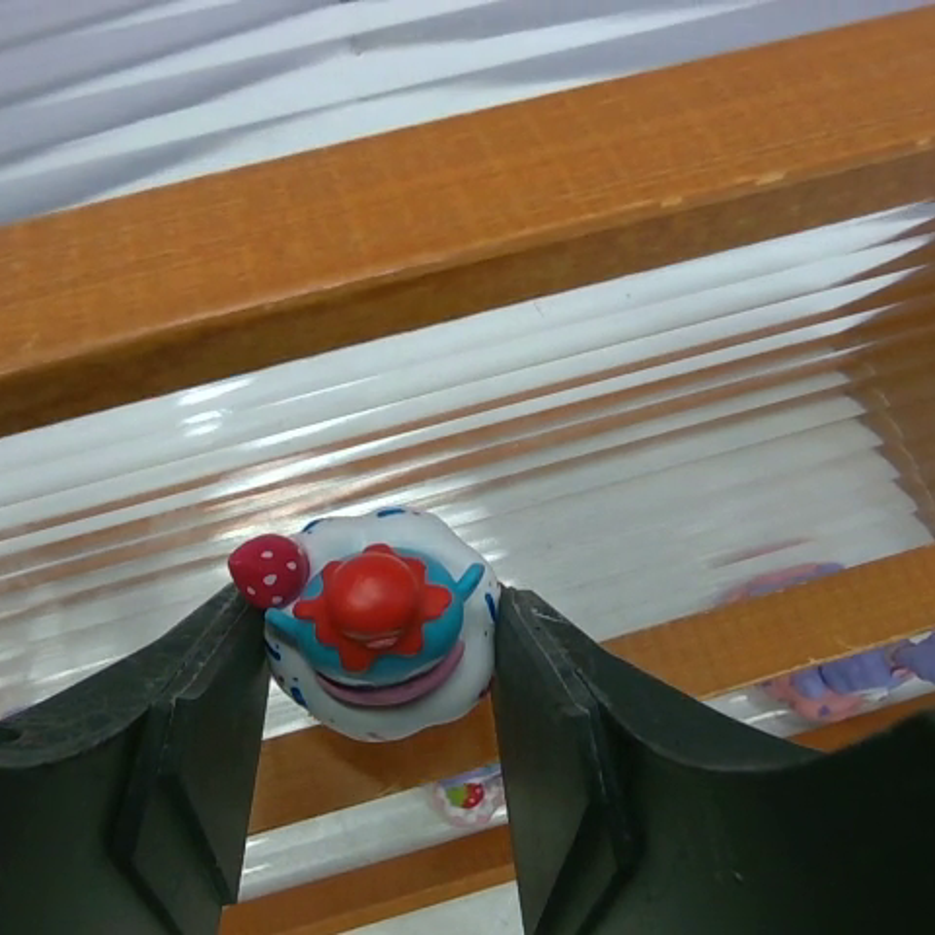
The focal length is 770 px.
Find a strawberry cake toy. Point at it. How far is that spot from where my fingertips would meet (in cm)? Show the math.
Where the fingertips would meet: pixel (366, 561), depth ≈ 14.9 cm
Strawberry cake toy: pixel (378, 602), depth ≈ 10.8 cm
Forward = object depth − fingertip depth = 10.8 − 14.9 = -4.1 cm
Right of the fingertips ≈ 0.3 cm
Down from the fingertips ≈ 0.1 cm
Straight-line distance = √(forward² + right² + down²) = √((-4.1)² + 0.3² + 0.1²) = 4.1 cm
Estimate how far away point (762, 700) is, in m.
0.328
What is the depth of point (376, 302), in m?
0.072
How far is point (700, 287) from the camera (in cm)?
28.9
